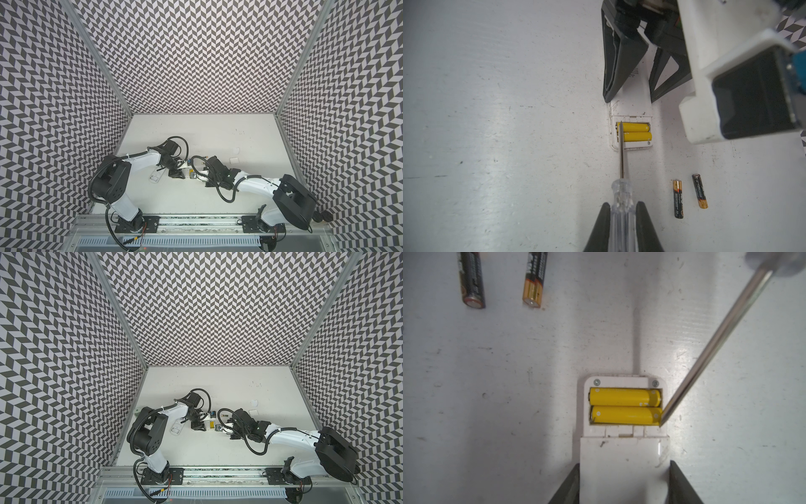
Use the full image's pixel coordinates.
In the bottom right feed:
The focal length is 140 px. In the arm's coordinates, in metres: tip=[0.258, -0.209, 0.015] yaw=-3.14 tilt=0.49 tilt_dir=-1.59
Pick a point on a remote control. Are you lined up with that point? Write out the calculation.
Remote control: pixel (625, 470)
Spot straight below the gripper: (618, 471)
Error right in the image ≈ 0.002 m
Error up in the image ≈ 0.010 m
Image right, in the arm's axes = (cos(yaw), sin(yaw)) = (cos(-3.14), sin(-3.14)) = (-1.000, -0.002)
Image up, in the arm's axes = (-sin(yaw), cos(yaw)) = (0.002, -1.000)
Move = error right × image right + error up × image up = 0.002 × (-1.000, -0.002) + 0.010 × (0.002, -1.000) = (-0.002, -0.010) m
Target = tip + move = (0.258, -0.209) + (-0.002, -0.010) = (0.256, -0.219) m
Length of the move = √((-0.002)² + (-0.010)²) = 0.010 m
Lined up (within 0.02 m)? 0.010 < 0.02, so yes
